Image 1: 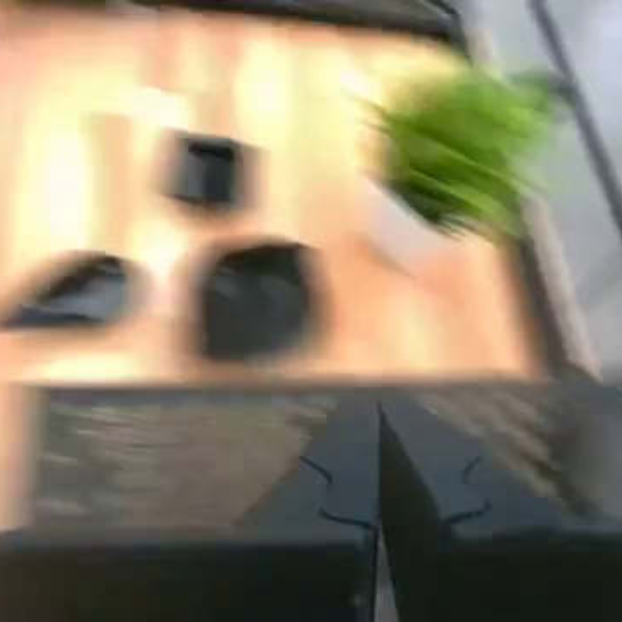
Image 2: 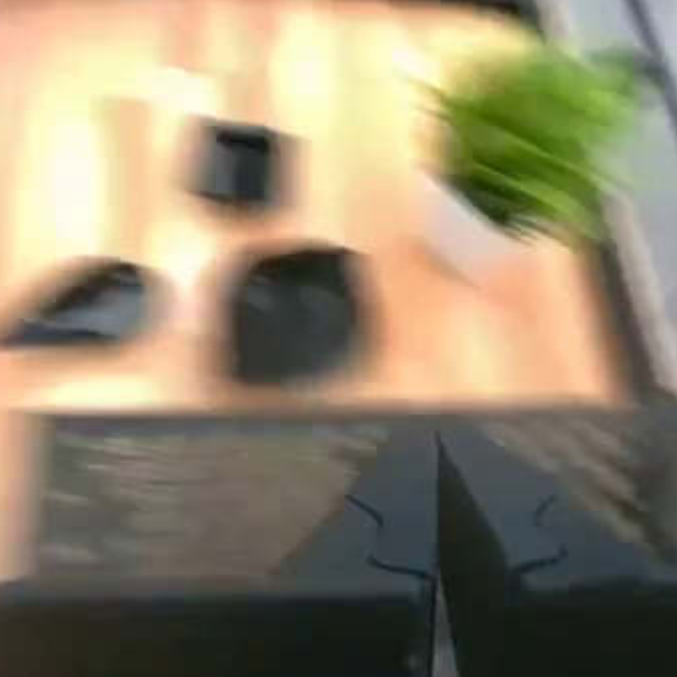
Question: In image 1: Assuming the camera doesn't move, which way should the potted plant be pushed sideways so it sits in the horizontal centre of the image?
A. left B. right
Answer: A. left

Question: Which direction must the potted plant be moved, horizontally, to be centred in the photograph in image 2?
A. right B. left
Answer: B. left

